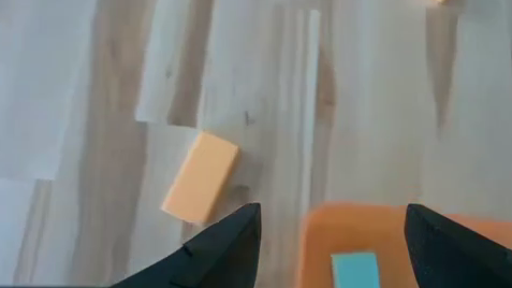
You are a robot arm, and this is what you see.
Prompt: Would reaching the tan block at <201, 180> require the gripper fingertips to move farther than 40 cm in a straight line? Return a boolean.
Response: False

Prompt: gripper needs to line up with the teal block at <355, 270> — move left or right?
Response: Right

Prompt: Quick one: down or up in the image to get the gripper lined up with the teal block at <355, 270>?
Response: Down

